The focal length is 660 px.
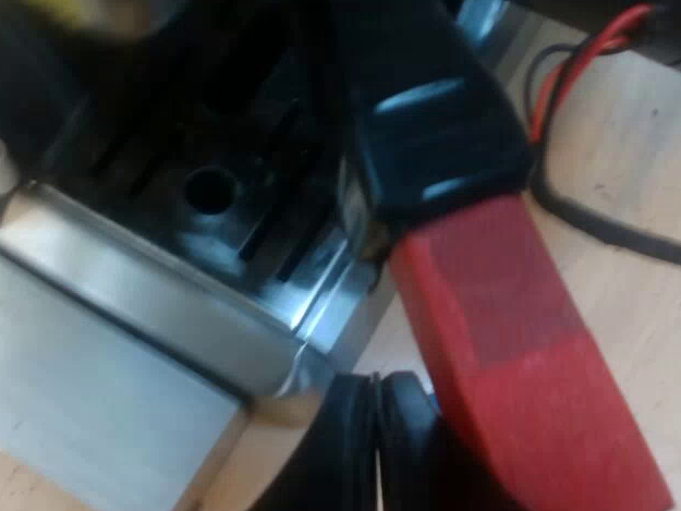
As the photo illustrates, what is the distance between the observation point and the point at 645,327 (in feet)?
0.970

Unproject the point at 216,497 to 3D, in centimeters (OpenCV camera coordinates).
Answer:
(-4.9, 9.7, 26.3)

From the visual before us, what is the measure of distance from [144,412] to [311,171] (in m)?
0.104

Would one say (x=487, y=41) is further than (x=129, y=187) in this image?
Yes

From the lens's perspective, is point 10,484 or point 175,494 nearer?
point 175,494

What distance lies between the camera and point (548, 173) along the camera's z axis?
1.044 ft

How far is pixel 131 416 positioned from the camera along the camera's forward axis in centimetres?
22.3

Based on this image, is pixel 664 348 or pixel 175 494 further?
pixel 664 348

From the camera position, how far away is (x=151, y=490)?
0.217 metres

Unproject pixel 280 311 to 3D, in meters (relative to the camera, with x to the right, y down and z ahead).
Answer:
(-0.021, 0.019, 0.231)

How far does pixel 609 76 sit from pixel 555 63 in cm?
2.8

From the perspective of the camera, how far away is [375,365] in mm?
284

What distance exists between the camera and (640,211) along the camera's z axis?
0.314 m

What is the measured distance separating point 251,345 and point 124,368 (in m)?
0.044

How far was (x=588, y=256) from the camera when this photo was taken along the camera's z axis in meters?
0.305

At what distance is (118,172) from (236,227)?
4.8cm

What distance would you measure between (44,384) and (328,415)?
0.162 metres

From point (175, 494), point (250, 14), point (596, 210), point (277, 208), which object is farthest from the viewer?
point (596, 210)

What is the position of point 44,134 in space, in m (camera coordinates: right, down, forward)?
(-0.106, -0.043, 0.242)

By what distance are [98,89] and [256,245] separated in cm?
8.7

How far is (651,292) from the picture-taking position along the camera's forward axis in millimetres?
301

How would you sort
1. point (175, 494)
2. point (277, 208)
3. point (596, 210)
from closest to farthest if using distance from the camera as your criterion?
point (175, 494)
point (277, 208)
point (596, 210)

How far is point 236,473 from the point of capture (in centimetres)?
26.6
